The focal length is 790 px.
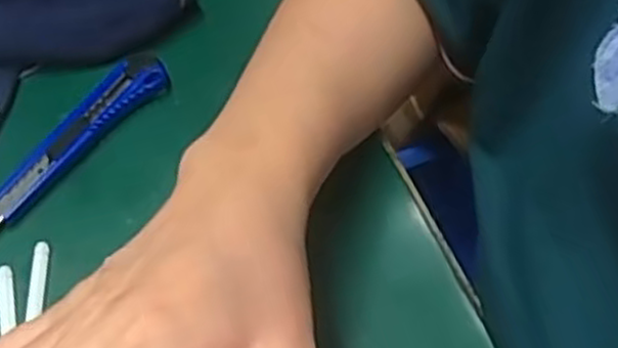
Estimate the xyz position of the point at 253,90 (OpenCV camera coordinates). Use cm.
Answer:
(-2.2, -3.3, 31.0)

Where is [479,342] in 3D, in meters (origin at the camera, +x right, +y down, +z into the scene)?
(0.068, 0.067, 0.314)

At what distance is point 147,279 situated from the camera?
0.774 ft

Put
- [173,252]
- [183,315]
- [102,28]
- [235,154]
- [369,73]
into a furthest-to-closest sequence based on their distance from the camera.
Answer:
[102,28]
[369,73]
[235,154]
[173,252]
[183,315]

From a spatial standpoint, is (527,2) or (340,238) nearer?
(527,2)

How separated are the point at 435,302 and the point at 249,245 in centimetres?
10.6

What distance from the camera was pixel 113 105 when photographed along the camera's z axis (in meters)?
0.378

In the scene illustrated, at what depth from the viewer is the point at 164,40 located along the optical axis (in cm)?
41.3

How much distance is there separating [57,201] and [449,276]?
17.7cm

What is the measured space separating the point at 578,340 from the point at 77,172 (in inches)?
8.99

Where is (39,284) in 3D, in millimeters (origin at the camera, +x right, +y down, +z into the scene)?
(-116, 47, 334)

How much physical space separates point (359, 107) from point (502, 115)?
0.067 metres

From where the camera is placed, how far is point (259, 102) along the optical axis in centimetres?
30.0

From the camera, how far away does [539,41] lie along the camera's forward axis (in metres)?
0.254

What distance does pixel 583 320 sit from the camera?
0.257 meters

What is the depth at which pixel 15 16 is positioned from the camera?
0.388m

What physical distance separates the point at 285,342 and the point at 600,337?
10.2 centimetres

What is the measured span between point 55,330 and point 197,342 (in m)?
0.048

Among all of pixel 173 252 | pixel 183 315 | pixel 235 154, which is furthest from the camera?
pixel 235 154

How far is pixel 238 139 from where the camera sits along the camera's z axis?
285 mm

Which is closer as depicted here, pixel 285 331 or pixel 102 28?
pixel 285 331

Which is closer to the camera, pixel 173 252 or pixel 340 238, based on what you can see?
pixel 173 252

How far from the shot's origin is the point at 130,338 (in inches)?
8.49
